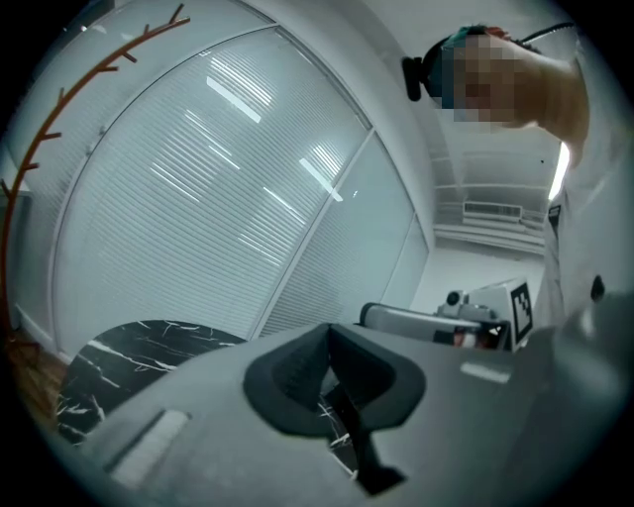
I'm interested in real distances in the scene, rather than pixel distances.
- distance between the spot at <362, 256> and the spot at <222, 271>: 108.1 cm
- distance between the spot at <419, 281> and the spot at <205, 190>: 305.9 cm
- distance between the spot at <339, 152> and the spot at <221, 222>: 93.8 cm
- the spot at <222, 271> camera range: 67.4 cm
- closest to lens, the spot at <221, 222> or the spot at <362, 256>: the spot at <221, 222>
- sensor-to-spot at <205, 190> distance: 57.3 cm
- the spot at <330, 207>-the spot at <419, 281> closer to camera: the spot at <330, 207>
